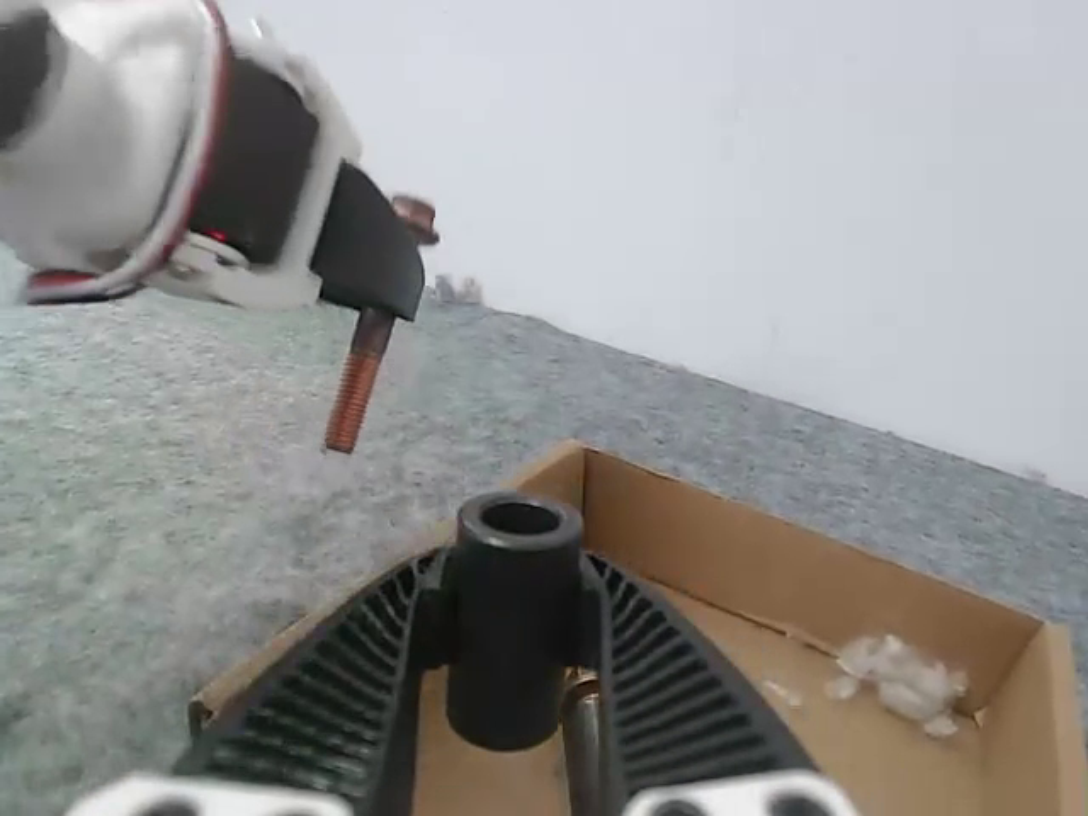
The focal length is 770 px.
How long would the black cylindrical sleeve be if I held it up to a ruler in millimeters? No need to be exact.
40

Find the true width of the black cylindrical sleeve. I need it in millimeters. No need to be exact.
19

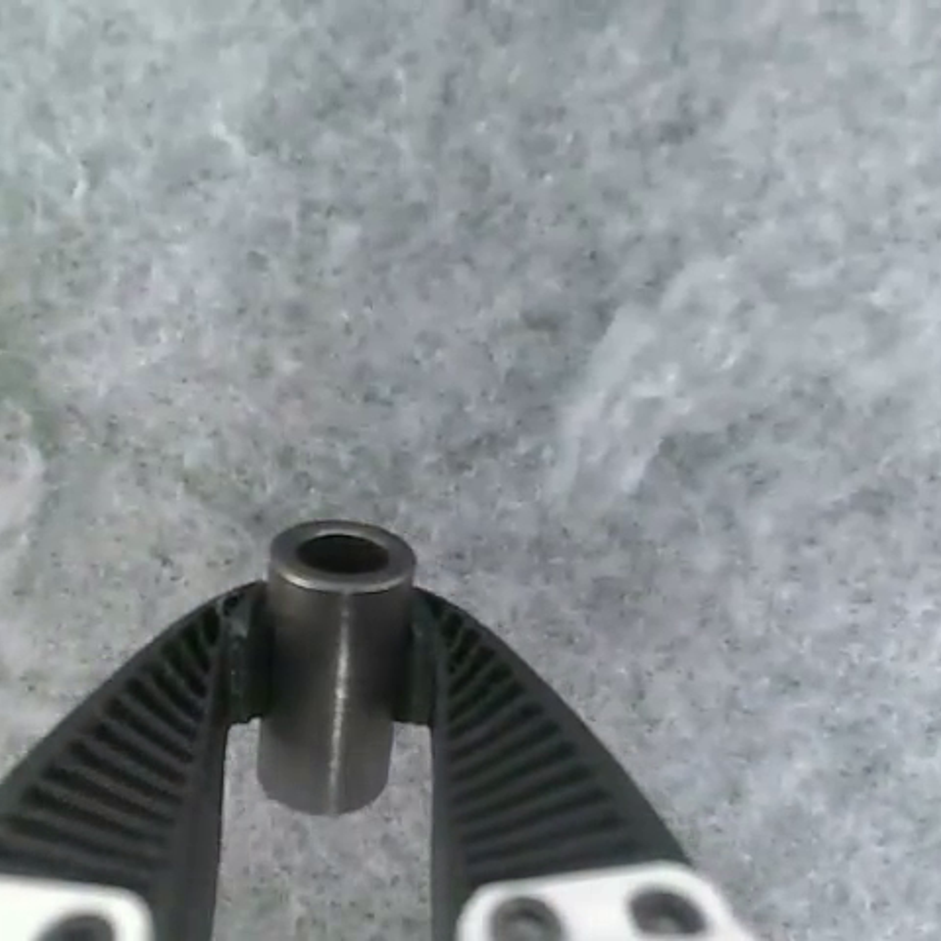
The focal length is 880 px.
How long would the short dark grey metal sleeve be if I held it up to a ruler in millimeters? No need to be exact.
39

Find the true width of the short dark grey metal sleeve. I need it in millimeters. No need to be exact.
18

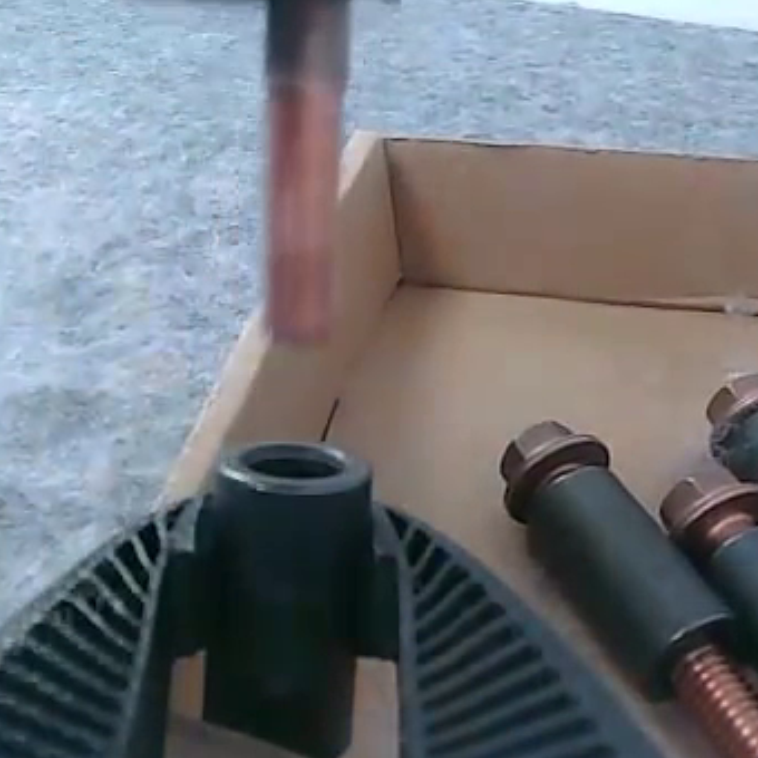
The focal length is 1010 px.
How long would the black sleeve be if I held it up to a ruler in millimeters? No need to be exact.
37

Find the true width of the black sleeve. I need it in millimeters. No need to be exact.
20

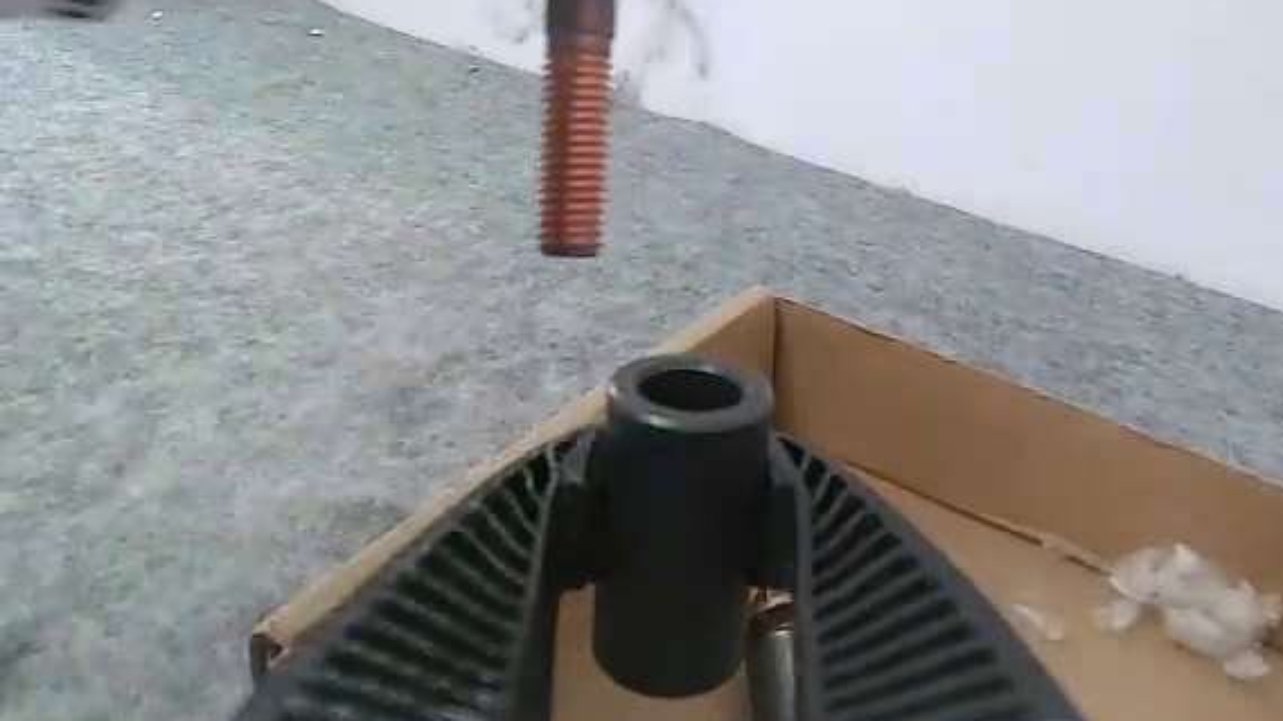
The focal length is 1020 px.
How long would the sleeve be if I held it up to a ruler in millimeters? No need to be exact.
40

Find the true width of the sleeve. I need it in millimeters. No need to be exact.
19

